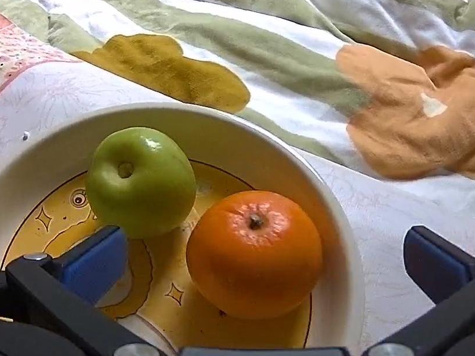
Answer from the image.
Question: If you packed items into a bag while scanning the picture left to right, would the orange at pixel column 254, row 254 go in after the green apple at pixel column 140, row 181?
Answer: yes

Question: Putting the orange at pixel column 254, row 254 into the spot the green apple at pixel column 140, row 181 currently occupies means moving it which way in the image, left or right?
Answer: left

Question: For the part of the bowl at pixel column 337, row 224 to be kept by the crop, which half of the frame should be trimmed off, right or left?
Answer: left

